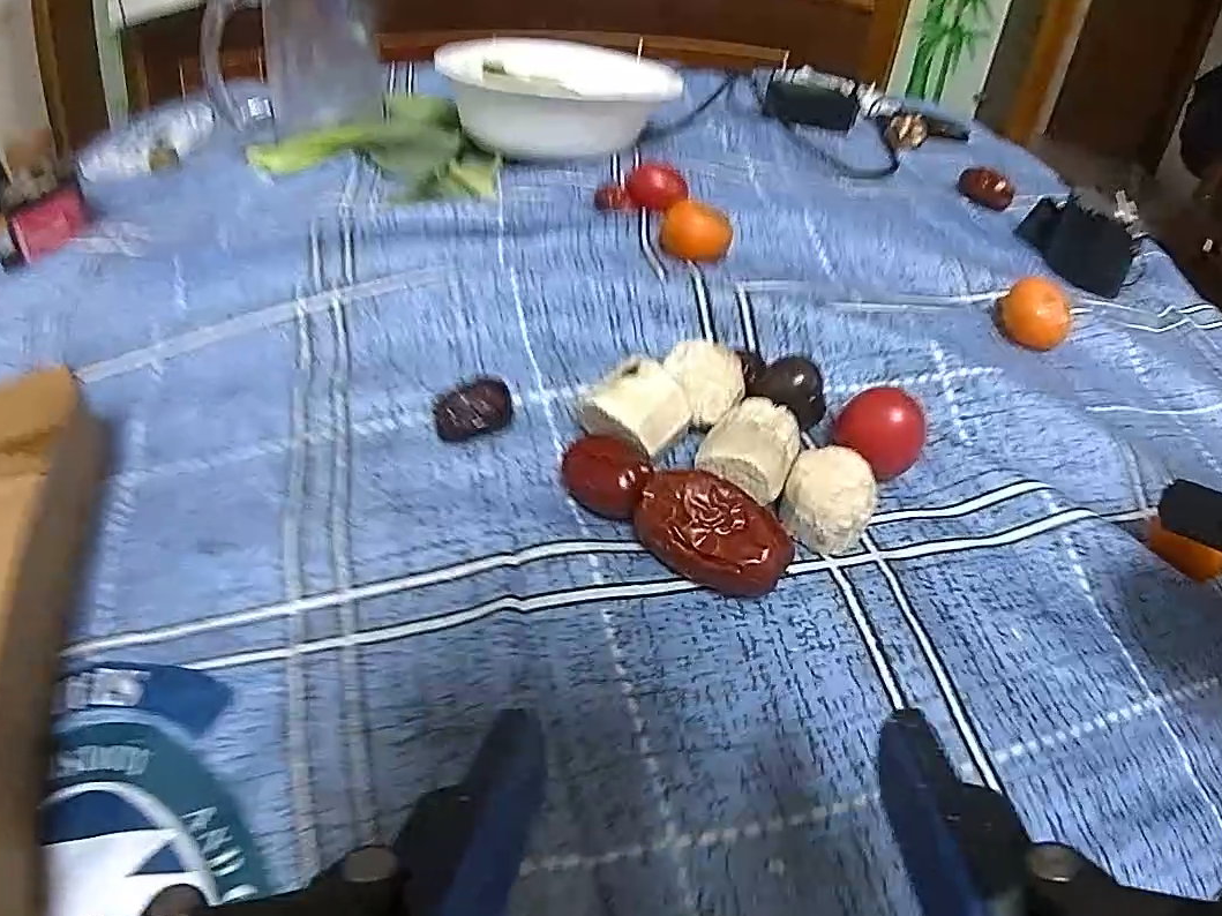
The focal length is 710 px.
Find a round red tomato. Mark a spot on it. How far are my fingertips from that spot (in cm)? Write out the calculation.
Where the fingertips would meet: at (710, 722), depth ≈ 13.1 cm
Round red tomato: at (884, 423), depth ≈ 21.7 cm
Ahead = object depth − fingertip depth = 21.7 − 13.1 = 8.6 cm
Right of the fingertips ≈ 5.5 cm
Down from the fingertips ≈ -7.0 cm
Distance = √(ahead² + right² + down²) = √(8.6² + 5.5² + (-7.0)²) = 12.4 cm
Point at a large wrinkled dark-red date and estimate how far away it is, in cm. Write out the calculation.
Position in the image: (704, 527)
Opposite edges: (643, 490), (780, 576)
Span in the image = √((780 − 643)² + (576 − 490)²) = 162 px
True span ≈ 4.3 cm
Distance = focal length × true span / span in the image = 710 × 4.3 / 162 = 18.8 cm
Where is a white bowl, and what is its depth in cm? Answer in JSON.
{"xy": [601, 96], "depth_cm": 31.5}
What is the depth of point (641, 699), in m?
0.170
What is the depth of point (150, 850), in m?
0.117
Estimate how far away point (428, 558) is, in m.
0.186
